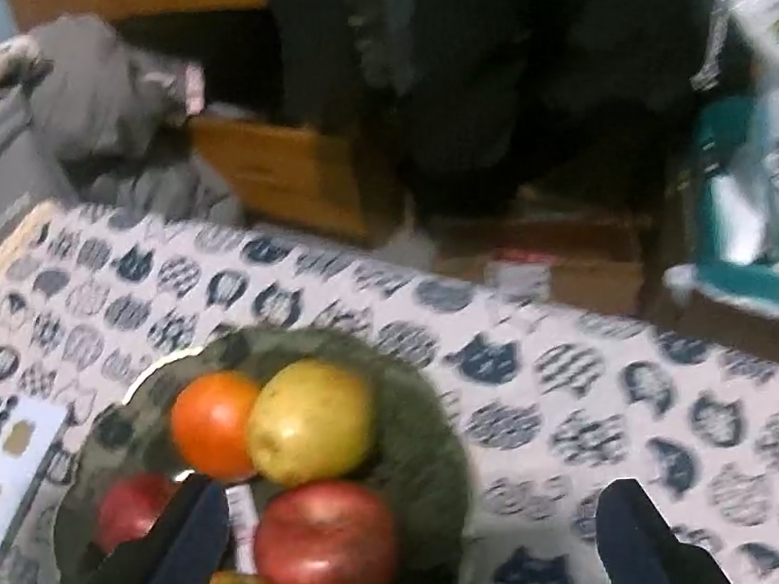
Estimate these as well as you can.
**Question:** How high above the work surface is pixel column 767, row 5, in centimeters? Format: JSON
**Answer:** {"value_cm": 15.4}

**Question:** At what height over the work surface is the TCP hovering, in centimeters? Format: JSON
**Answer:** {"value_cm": 16.6}

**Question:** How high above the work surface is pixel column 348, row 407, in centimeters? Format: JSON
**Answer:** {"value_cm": 4.7}

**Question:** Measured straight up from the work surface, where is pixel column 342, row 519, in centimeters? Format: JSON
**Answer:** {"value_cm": 4.0}

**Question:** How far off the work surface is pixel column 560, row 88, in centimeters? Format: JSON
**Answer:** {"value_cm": 0.0}

